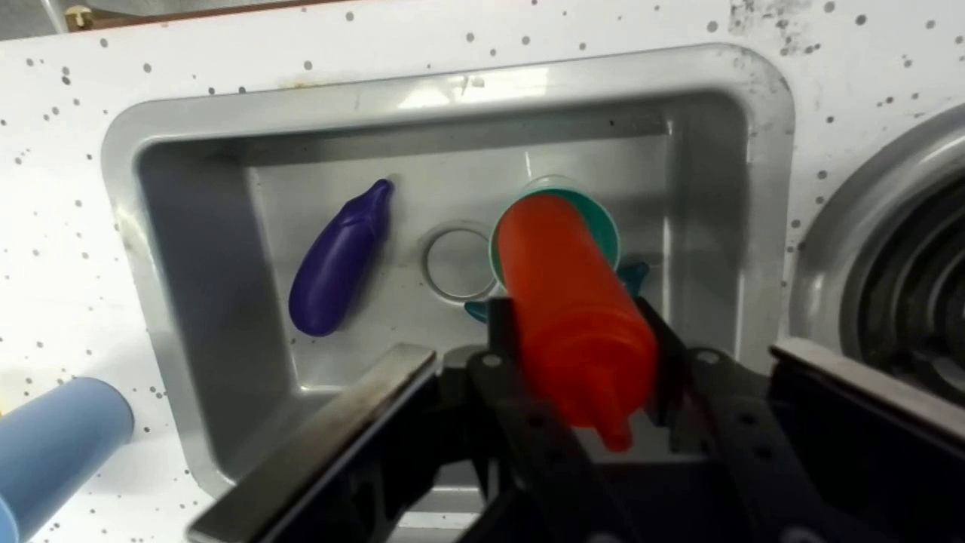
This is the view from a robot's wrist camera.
Question: the depth at the red sauce bottle, in metres?
Answer: 0.144m

Question: the depth at the light blue cup, in metres?
Answer: 0.223m

Question: the depth at the purple eggplant, in metres?
Answer: 0.276m

